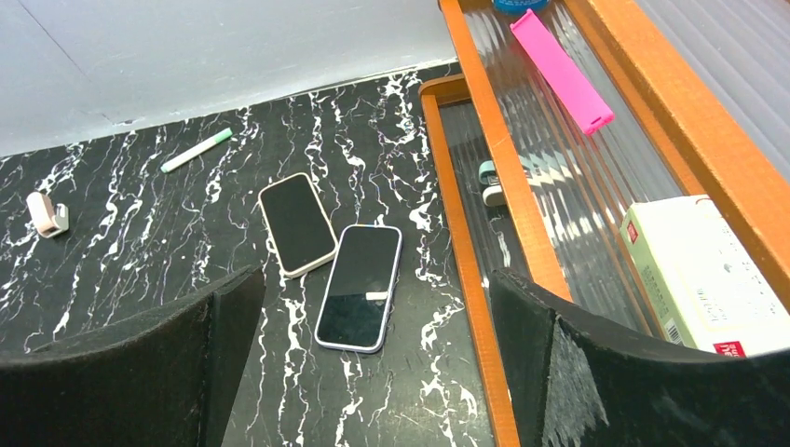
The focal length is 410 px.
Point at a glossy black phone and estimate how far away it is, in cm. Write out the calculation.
Location: (360, 288)
Endpoints: (329, 280), (393, 294)
Size in pixels = sqrt((393 - 329)^2 + (294 - 280)^2) = 66 px
Actual size: about 7.7 cm
Depth = focal length * actual size / size in pixels = 410 * 7.7 / 66 = 47.8 cm
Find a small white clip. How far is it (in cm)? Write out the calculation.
Location: (50, 218)
Endpoints: (43, 194), (56, 234)
Size in pixels = sqrt((56 - 43)^2 + (234 - 194)^2) = 42 px
Actual size: about 6.4 cm
Depth = focal length * actual size / size in pixels = 410 * 6.4 / 42 = 62.5 cm
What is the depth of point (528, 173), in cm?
32.8
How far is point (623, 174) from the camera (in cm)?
31.4
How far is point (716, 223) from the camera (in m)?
0.234
